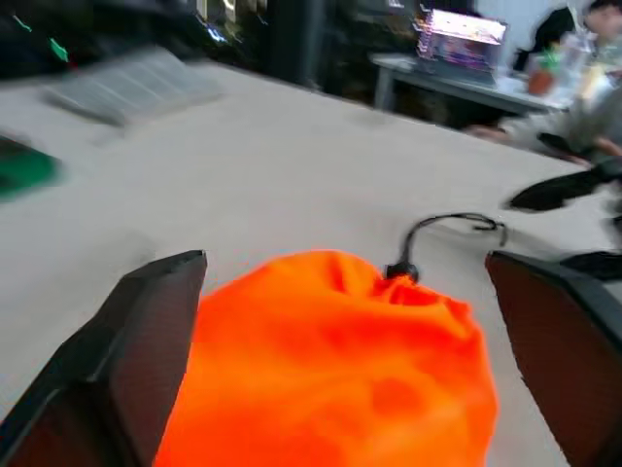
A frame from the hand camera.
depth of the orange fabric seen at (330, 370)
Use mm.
roughly 159 mm
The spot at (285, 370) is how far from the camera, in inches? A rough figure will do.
roughly 6 in
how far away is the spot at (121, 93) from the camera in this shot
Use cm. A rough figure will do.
roughly 46 cm
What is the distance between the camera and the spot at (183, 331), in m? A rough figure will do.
roughly 0.09 m
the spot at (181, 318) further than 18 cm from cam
no
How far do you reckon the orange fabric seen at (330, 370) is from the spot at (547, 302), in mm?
roughly 100 mm
